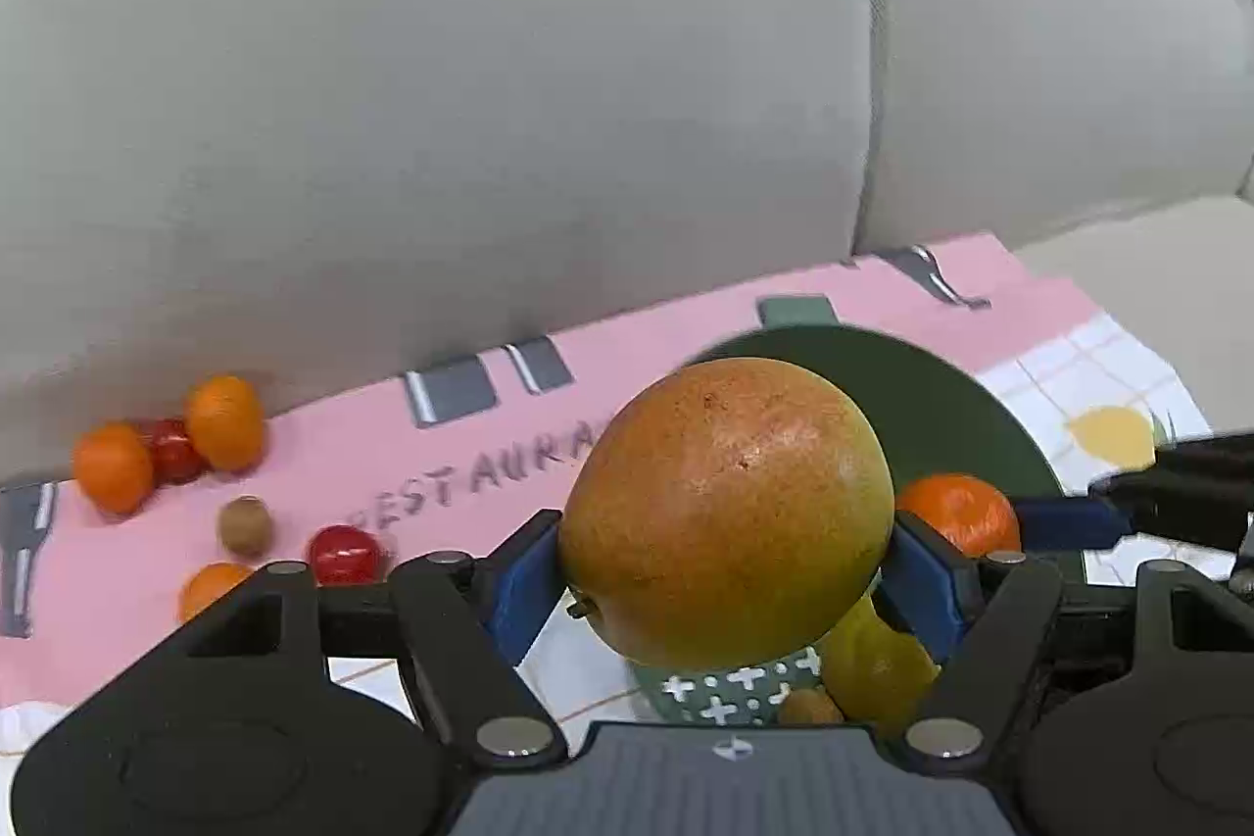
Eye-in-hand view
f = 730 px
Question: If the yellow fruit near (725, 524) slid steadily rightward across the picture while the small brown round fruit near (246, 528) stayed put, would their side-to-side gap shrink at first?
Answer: no

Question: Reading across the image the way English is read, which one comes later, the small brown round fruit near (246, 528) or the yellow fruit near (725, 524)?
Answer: the yellow fruit

